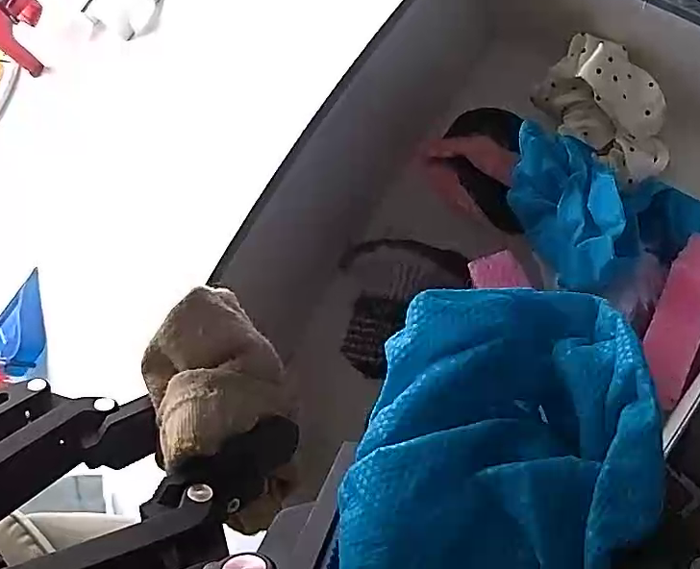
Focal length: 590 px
Point to a crumpled blue cloth, then give the depth in inches. (x=501, y=513), 3.1 inches
